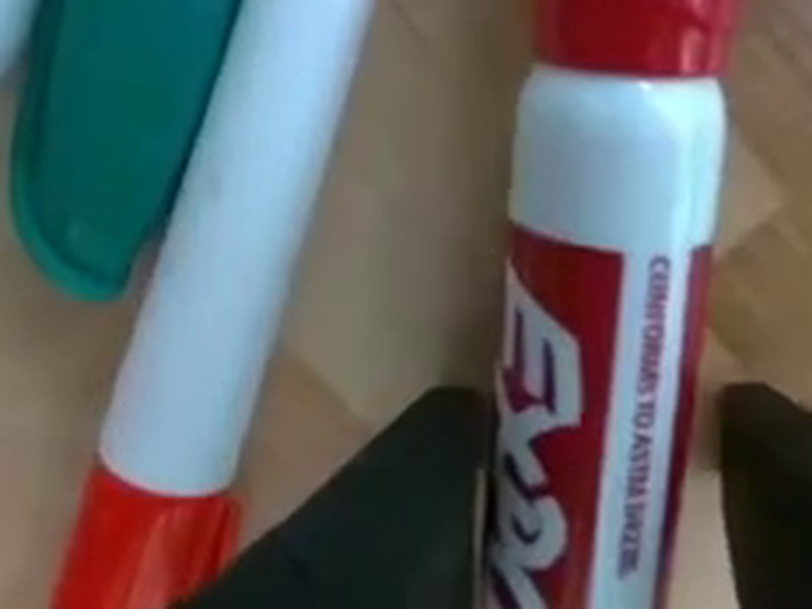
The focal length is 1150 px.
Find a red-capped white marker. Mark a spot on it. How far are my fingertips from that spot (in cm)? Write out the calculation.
Where the fingertips would meet: at (624, 446), depth: about 10.9 cm
Red-capped white marker: at (607, 260), depth: about 8.6 cm
Forward = object depth - fingertip depth = 8.6 - 10.9 = -2.3 cm
Right of the fingertips: about -0.4 cm
Down from the fingertips: about -1.8 cm
Total distance = sqrt(forward^2 + right^2 + down^2) = sqrt((-2.3)^2 + (-0.4)^2 + (-1.8)^2) = 2.9 cm
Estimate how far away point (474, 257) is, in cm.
10.4
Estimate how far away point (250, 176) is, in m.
0.092
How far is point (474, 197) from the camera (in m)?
0.102
